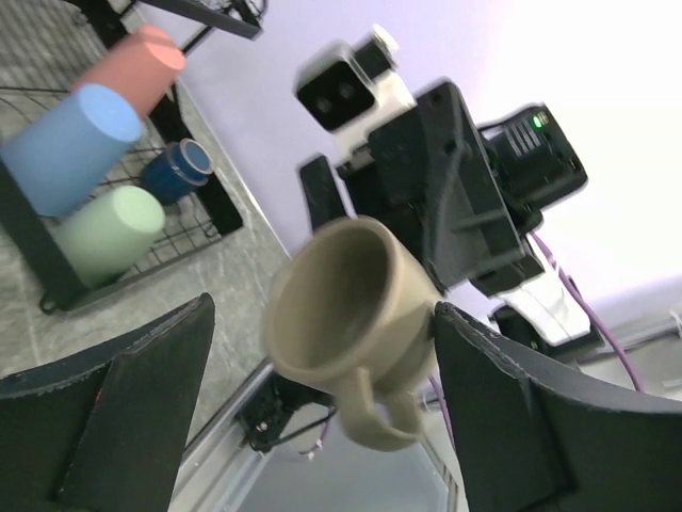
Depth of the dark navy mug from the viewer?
About 52.3 centimetres

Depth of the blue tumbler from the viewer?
About 36.8 centimetres

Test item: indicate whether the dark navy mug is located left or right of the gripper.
Left

